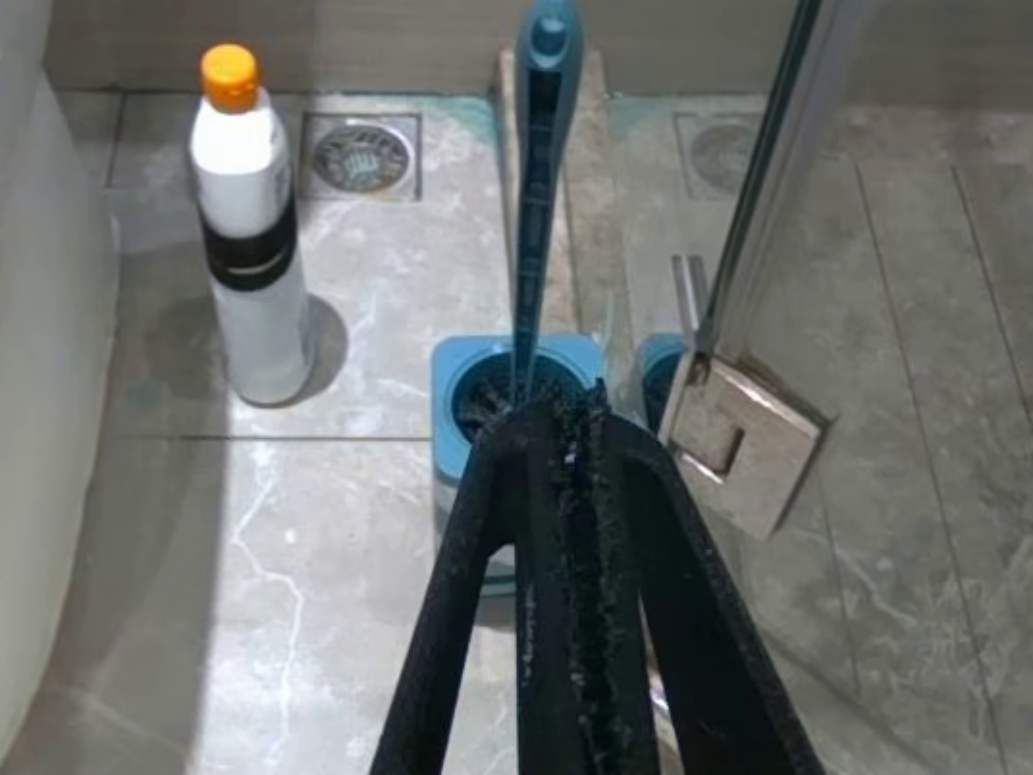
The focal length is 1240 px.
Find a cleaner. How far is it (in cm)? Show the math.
Pixel: (236, 133)
Endpoints: (202, 231), (296, 217)
Size in pixels = sqrt((296 - 202)**2 + (231 - 217)**2) = 95 px
Actual size ~ 5.4 cm
Depth = focal length * actual size / size in pixels = 1240 * 5.4 / 95 = 70.5 cm
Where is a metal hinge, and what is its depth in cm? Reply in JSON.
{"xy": [741, 438], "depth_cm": 49.3}
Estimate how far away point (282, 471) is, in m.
0.806
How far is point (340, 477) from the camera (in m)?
0.803
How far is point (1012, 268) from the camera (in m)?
0.371
